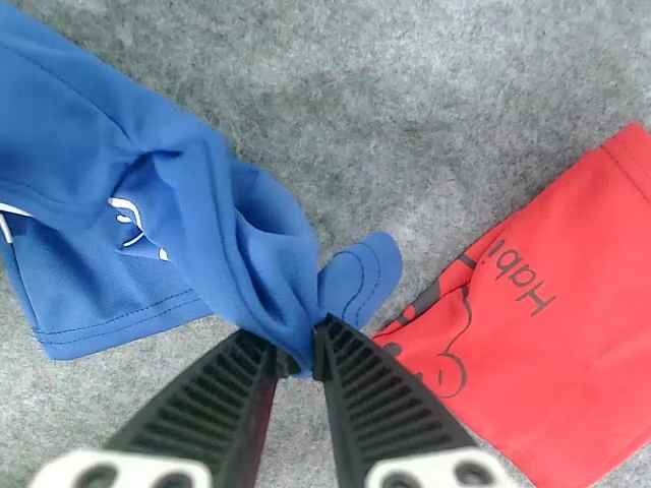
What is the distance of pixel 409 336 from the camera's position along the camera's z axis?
0.246 m

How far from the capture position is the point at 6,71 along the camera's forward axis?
0.163m

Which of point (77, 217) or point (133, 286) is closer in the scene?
point (77, 217)

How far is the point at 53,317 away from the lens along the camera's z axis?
224 mm

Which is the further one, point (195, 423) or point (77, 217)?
point (77, 217)

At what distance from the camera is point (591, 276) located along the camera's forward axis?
0.783 feet

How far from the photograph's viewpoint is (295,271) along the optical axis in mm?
135

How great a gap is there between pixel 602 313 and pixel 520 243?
63mm

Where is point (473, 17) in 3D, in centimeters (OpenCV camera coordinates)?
(6.7, -11.0, 22.4)

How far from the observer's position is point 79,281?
21.6cm

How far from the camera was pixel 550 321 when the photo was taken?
0.825ft

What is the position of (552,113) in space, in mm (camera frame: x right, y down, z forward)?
(113, -68, 239)

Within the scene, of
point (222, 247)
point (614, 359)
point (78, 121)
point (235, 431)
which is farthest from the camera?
point (614, 359)

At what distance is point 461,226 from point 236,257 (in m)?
0.157

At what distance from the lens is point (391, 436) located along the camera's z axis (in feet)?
0.281

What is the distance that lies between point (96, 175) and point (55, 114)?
0.082ft

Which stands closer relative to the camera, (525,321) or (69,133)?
(69,133)

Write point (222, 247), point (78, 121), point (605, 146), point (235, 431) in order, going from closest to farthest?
point (235, 431)
point (222, 247)
point (78, 121)
point (605, 146)

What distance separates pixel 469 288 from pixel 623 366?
0.099 metres

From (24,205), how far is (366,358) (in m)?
0.149

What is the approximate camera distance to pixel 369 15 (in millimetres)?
221

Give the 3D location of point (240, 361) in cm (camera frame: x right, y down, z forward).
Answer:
(-2.3, 2.8, 11.0)

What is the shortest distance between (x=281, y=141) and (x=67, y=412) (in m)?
0.193
